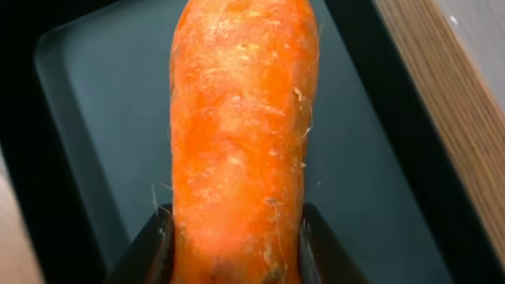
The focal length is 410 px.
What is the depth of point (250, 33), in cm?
9.4
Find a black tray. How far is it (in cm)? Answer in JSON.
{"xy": [71, 35], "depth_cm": 23.6}
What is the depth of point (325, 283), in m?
0.060
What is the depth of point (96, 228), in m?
0.220
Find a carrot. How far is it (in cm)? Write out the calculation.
Pixel: (244, 51)
Endpoints: (171, 135), (306, 135)
Size in the image = 306 - 171 = 135 px
Actual size ≈ 3.1 cm
Distance = focal length * actual size / size in the image = 410 * 3.1 / 135 = 9.4 cm
